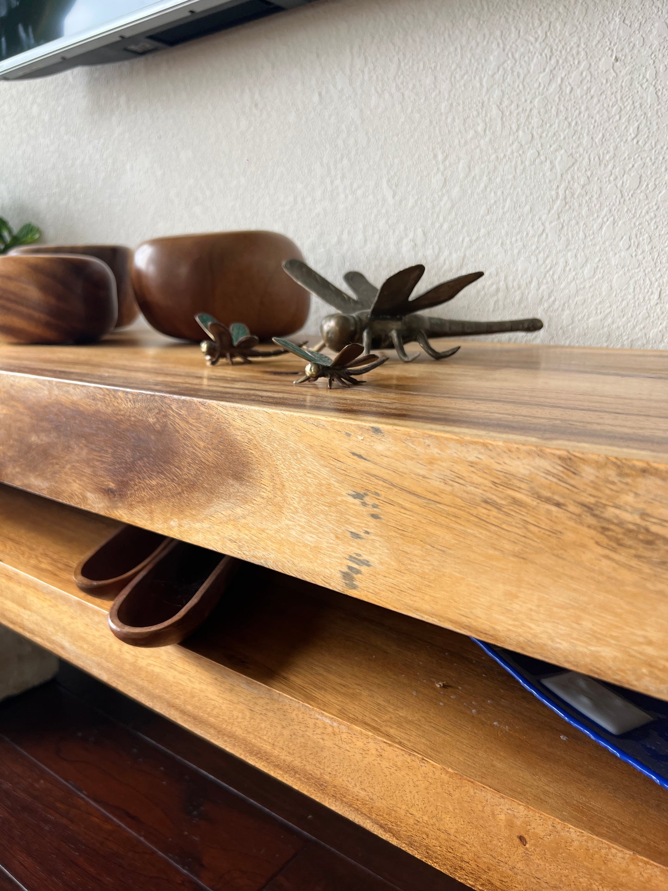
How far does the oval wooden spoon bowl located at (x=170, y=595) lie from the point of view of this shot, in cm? about 62.2 cm
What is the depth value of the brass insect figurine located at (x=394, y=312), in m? about 0.664 m
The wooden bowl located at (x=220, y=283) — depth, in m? about 0.800 m
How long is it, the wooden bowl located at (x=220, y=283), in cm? about 15.0 cm
